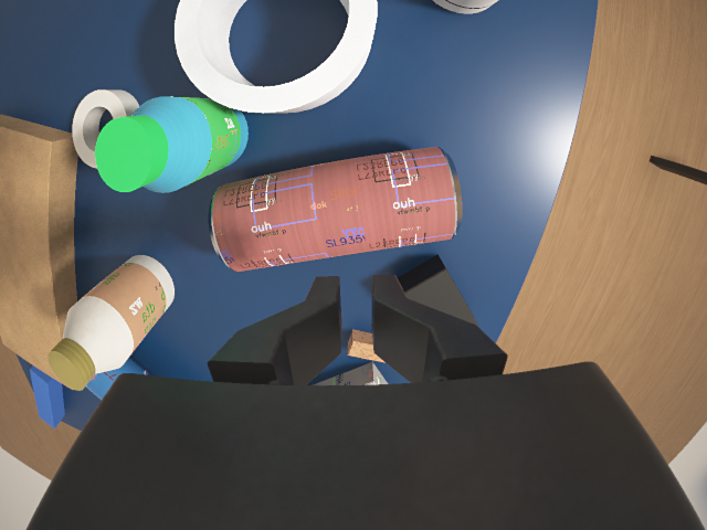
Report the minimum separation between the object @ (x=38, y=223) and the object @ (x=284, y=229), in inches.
5.4
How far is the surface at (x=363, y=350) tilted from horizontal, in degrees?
1
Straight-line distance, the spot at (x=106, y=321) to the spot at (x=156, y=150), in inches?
4.7
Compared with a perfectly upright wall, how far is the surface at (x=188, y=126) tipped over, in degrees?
27
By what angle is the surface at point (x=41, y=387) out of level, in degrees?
1
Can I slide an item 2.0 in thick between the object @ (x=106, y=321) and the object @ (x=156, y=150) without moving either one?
yes
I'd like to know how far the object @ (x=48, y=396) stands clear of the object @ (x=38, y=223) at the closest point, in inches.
0.7
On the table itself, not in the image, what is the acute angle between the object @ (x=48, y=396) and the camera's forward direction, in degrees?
32
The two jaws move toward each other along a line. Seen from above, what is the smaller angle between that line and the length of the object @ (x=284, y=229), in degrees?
8
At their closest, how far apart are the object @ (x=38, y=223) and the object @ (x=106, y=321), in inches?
2.3
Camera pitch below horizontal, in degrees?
65
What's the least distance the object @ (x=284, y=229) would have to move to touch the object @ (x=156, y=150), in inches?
0.4
